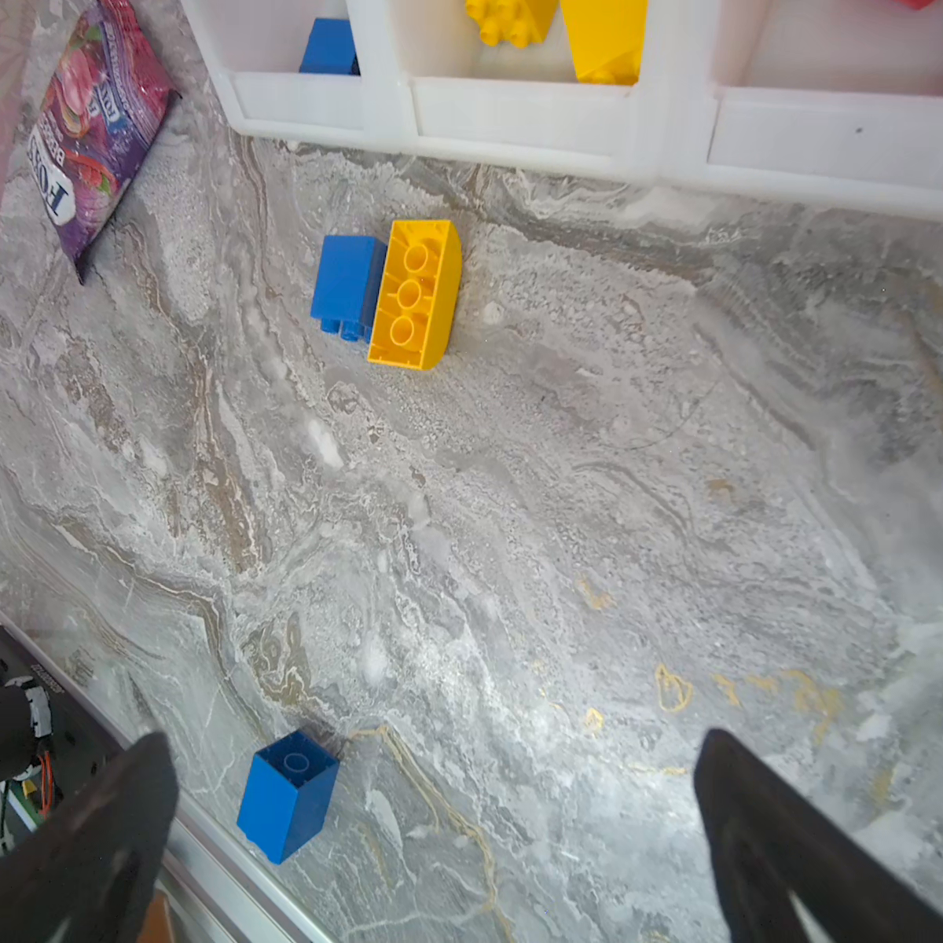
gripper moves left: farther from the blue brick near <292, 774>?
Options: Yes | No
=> No
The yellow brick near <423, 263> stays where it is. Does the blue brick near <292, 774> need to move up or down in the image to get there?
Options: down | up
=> up
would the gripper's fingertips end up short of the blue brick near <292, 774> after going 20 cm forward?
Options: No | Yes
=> No
